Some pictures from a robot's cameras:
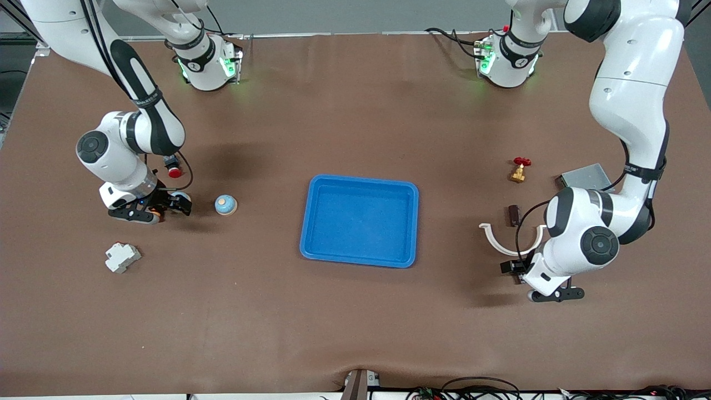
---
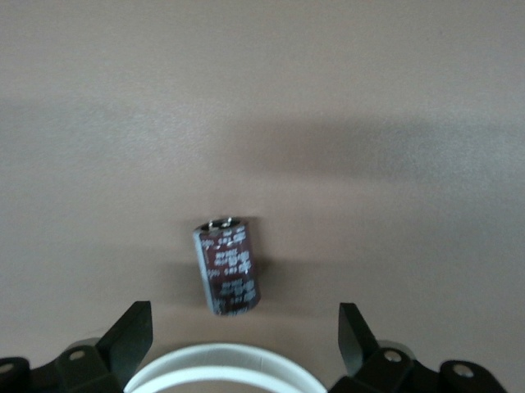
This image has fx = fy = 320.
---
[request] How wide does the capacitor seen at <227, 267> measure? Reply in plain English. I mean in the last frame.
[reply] From the image, the width of the capacitor seen at <227, 267> is estimated at 0.028 metres.
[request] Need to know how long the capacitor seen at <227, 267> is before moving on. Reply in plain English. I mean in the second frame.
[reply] In real life, the capacitor seen at <227, 267> is about 0.053 metres long.
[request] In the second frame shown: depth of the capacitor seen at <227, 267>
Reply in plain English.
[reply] The camera sees the capacitor seen at <227, 267> at a depth of 0.162 metres.
